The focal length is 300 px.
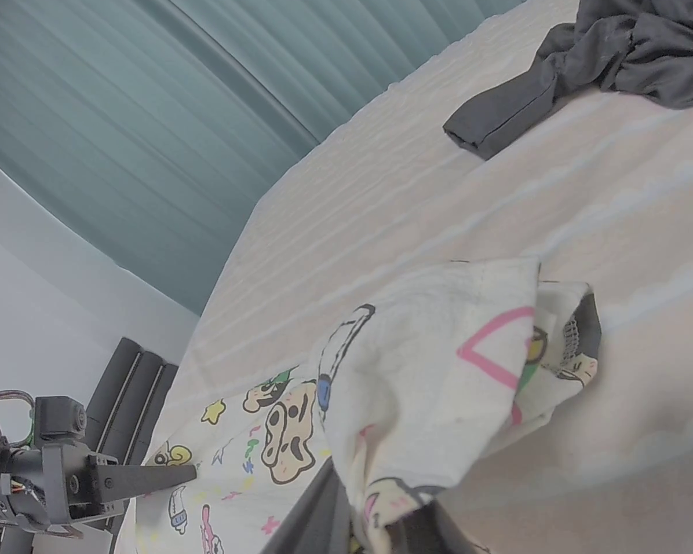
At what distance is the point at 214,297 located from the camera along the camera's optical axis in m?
0.84

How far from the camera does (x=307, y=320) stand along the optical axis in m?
0.38

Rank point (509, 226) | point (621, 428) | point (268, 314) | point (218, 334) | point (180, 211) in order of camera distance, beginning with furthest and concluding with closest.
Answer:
1. point (180, 211)
2. point (218, 334)
3. point (268, 314)
4. point (509, 226)
5. point (621, 428)

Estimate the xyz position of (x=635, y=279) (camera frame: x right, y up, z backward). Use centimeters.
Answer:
(17.3, 0.2, -13.4)

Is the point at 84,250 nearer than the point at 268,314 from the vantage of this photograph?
No

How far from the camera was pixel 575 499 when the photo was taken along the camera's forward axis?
9.6cm

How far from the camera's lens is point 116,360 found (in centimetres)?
163.7

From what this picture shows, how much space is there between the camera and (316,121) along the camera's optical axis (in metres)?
1.36

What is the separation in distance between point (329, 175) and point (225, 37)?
3.378 ft

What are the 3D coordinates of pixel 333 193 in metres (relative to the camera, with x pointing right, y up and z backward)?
(-0.028, 0.179, -0.631)

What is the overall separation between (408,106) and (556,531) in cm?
78.8

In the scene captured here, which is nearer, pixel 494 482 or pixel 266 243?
pixel 494 482

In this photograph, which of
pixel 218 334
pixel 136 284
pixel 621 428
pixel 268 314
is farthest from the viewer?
pixel 136 284

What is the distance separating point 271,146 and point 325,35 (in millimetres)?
593

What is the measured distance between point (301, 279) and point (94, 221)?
2086 mm

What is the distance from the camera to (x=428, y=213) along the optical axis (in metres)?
0.33

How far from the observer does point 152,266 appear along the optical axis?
196.0cm

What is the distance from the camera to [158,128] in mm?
1362

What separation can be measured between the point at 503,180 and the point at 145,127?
1.79m

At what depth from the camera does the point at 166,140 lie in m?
1.41

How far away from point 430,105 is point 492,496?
659mm

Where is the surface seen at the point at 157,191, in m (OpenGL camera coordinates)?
(-1.126, 0.523, -1.604)

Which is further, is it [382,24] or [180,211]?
[180,211]
